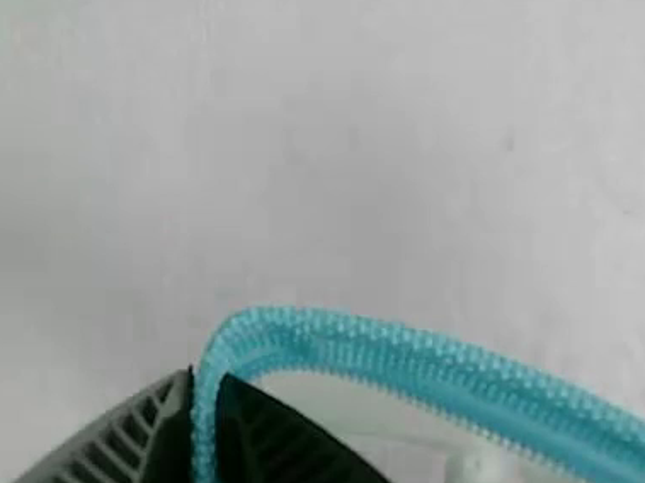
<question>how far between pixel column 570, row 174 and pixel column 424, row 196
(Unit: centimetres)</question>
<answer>5.5 centimetres.</answer>
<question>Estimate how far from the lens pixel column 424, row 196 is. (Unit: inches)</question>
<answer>11.7 inches.</answer>
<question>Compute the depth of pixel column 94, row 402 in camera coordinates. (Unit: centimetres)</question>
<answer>28.3 centimetres.</answer>
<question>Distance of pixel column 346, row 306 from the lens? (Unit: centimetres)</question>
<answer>29.1 centimetres.</answer>
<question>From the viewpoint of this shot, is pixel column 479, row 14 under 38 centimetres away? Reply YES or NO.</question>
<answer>YES.</answer>
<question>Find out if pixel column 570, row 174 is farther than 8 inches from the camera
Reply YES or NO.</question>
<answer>YES.</answer>
